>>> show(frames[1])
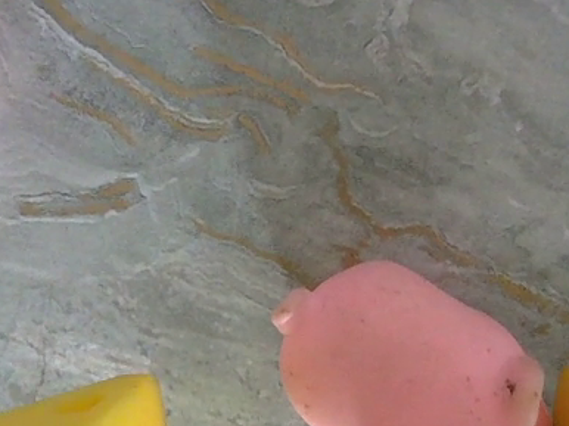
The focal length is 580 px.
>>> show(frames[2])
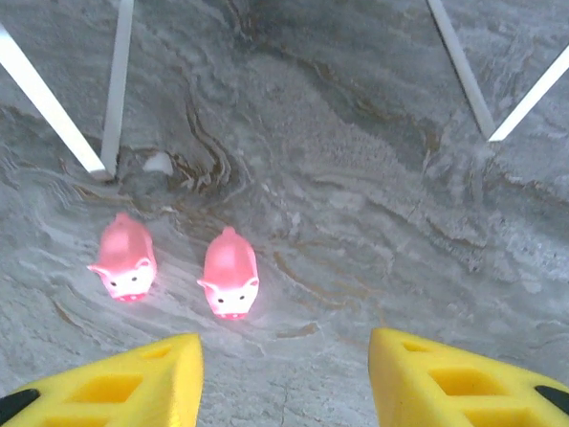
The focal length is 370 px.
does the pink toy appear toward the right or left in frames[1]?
Right
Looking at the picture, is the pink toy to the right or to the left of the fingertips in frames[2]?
Left
